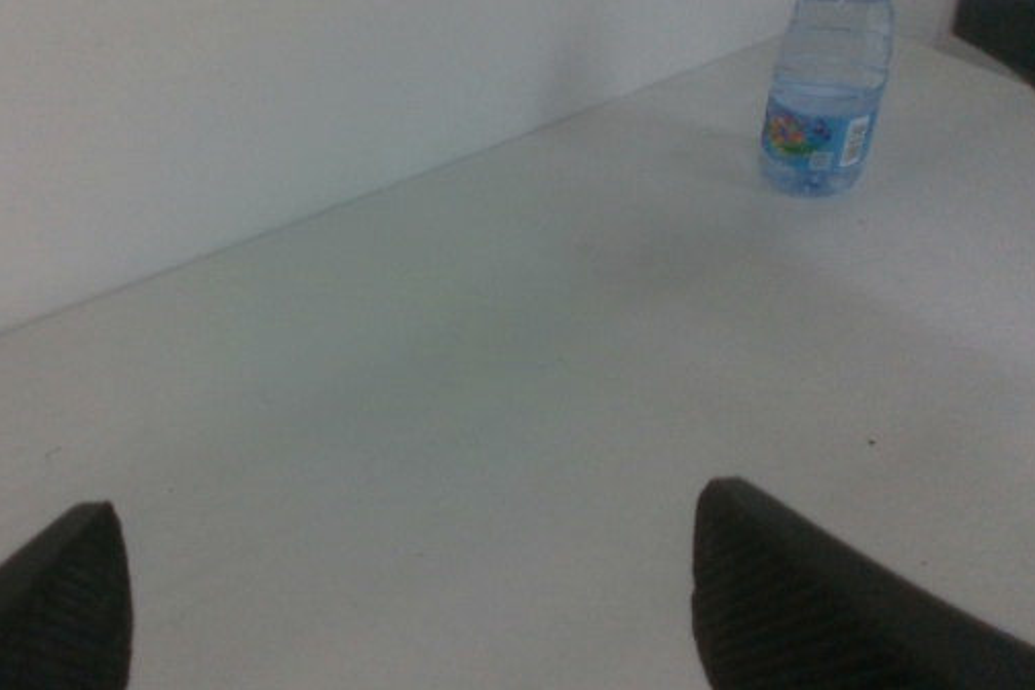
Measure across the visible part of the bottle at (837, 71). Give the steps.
Actual span ~ 6.1 cm
Opposite edges: (779, 57), (883, 83)
Span in pixels = sqrt((883 - 779)**2 + (83 - 57)**2) = 107 px
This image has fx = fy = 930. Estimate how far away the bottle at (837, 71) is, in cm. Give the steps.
Depth = focal length * actual span / span in pixels = 930 * 6.1 / 107 = 53.0 cm
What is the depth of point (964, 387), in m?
0.46
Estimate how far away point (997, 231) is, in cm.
55.3
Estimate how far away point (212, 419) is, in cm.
50.2
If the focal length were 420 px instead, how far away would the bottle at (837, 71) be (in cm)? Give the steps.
Depth = focal length * actual span / span in pixels = 420 * 6.1 / 107 = 23.9 cm
